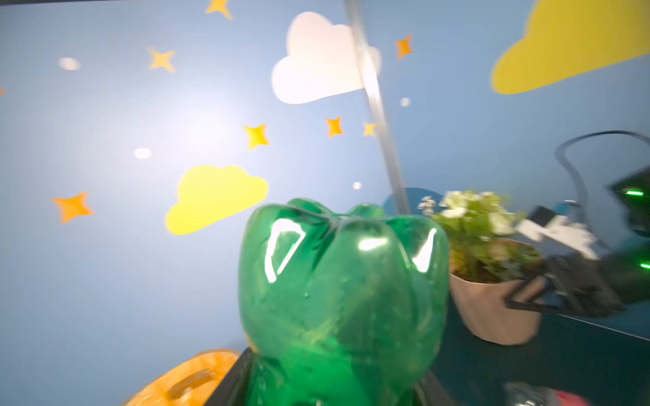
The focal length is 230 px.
nearer the camera? pixel 151,184 or pixel 392,22
=> Pixel 151,184
what depth is pixel 418,83 at
Give it in centimeters.
=> 62.1 cm
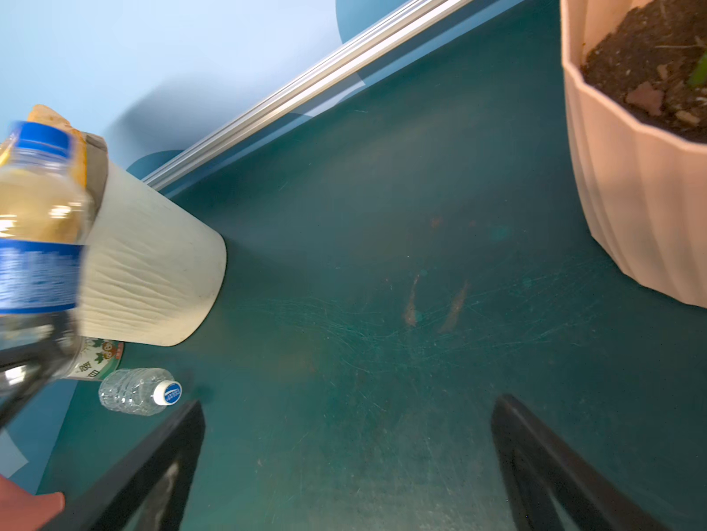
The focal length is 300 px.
nearer the camera? the bin at pixel 150,276 or the jar at pixel 99,360
=> The bin
what depth is pixel 644,416 at
Give it in centimeters.
=> 22.1 cm
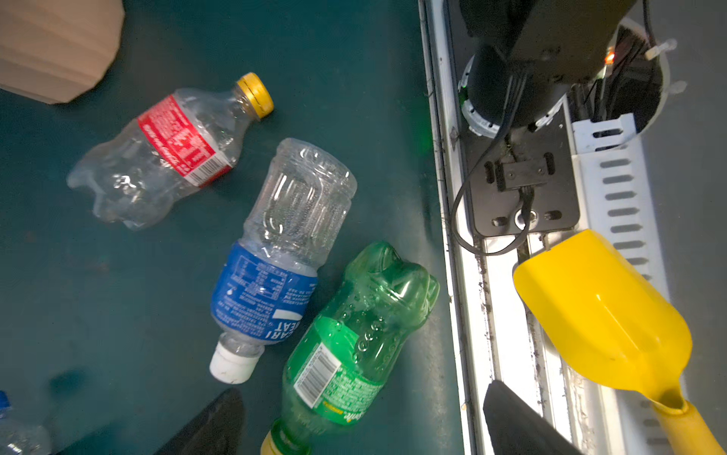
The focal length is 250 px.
nearer the camera? the green bottle at pixel 354,335 or the red-label bottle at pixel 173,154
=> The green bottle
what depth is pixel 294,118 at
Give it in centimeters.
=> 23.5 cm
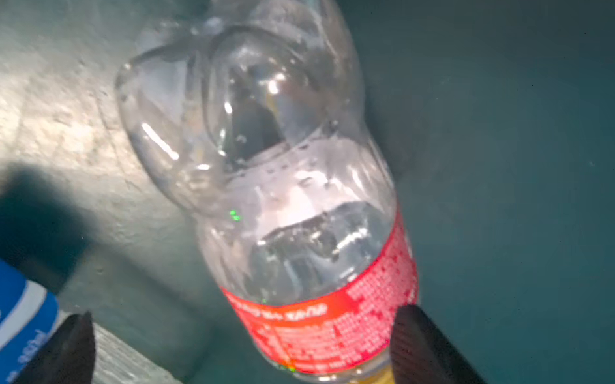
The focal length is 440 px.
nearer the camera? the red-labelled bottle at pixel 276,198 or pixel 541,158
=> The red-labelled bottle at pixel 276,198
what depth is pixel 357,254 at
Give it in centimeters.
=> 12.0 cm
